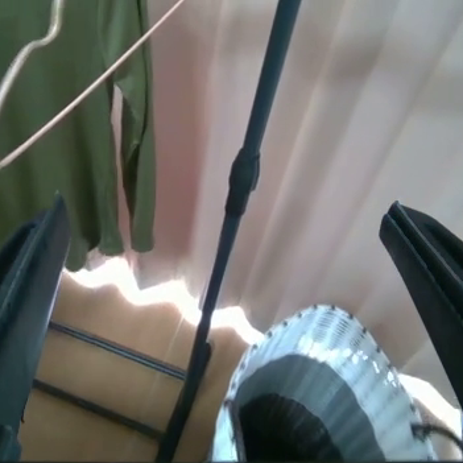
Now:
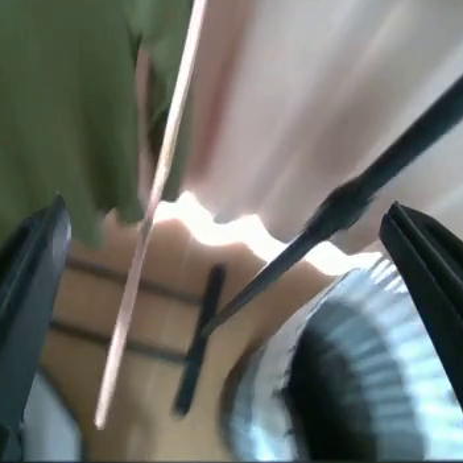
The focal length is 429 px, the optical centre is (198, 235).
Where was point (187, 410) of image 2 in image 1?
out of view
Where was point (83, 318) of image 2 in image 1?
[68, 383]
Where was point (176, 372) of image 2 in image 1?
[152, 448]
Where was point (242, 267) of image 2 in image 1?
[228, 347]
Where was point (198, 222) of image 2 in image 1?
[187, 305]
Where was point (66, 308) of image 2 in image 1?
[53, 373]
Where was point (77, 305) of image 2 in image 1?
[63, 371]
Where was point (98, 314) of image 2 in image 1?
[82, 382]
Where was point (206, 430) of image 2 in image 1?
out of view
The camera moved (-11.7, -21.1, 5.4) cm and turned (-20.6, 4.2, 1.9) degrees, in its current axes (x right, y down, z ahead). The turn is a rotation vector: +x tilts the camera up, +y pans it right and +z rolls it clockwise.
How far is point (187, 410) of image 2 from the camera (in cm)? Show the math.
Match in image 1: out of view, so can't triangulate
Depth by eye ≈ 102.1 cm
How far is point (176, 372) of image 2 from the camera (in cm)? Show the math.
Match in image 1: (152, 448)
Lens distortion: small
Without the rotation = (152, 448) rotated by (20.6, -4.2, -1.9) degrees = (130, 281)
Parallax in y = 281 - 372 = -91 px
Pixels from centre = 281 - 235 = 46 px
Depth = (focal length × move down - pixels from centre × move ahead) / parallax = (429 × (-21.1) - 46 × 5.4) / (-91) = (-9051.9 - 248.4) / (-91) = -9300.3 / (-91) = 102.2 cm
